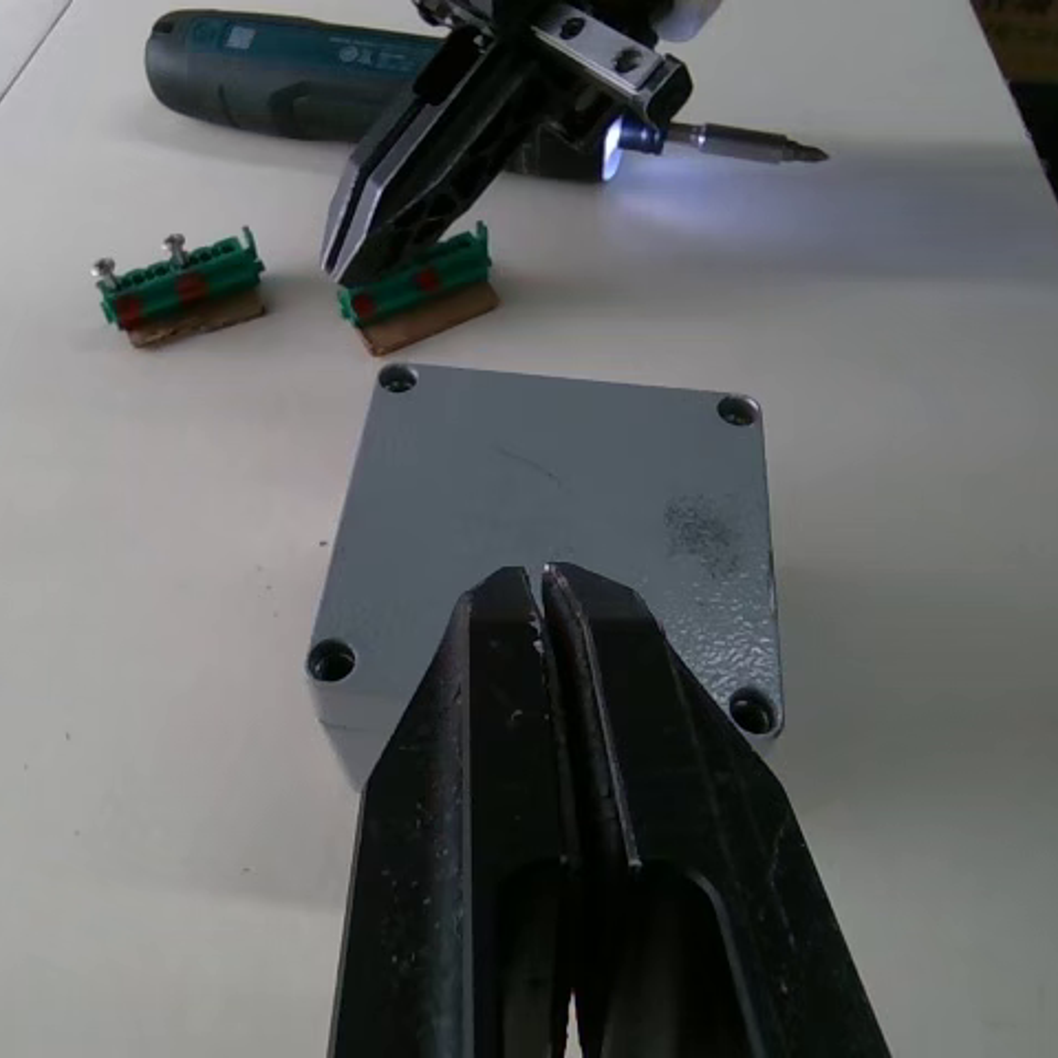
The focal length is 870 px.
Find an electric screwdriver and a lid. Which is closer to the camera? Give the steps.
Electric screwdriver: pixel (311, 49), depth ≈ 29.1 cm
Lid: pixel (549, 516), depth ≈ 15.6 cm
Compare the depths: 15.6 < 29.1
Answer: lid
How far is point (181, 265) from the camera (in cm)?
25.5
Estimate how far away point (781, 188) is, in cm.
29.9
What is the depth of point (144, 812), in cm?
18.3
